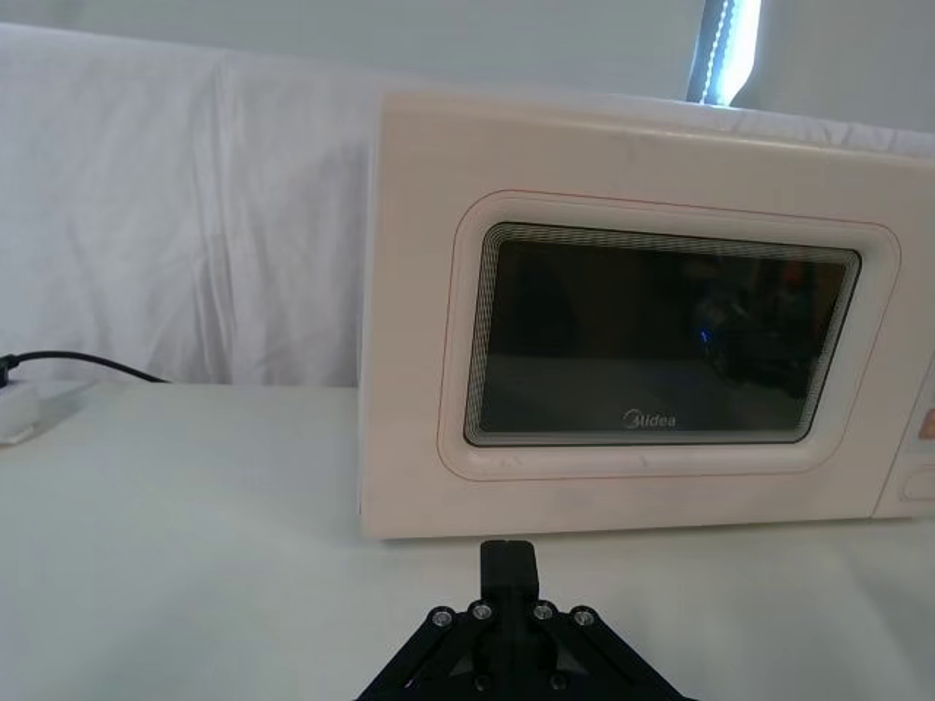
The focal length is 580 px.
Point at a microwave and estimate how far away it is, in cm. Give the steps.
Location: (640, 322)
Edges: (647, 116), (647, 527)
Apparent size = 527 − 116 = 411 px
Real size ≈ 24.1 cm
Depth = focal length × real size / apparent size = 580 × 24.1 / 411 = 34.0 cm
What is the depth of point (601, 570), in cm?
33.7
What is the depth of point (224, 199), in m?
0.56
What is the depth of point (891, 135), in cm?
66.8
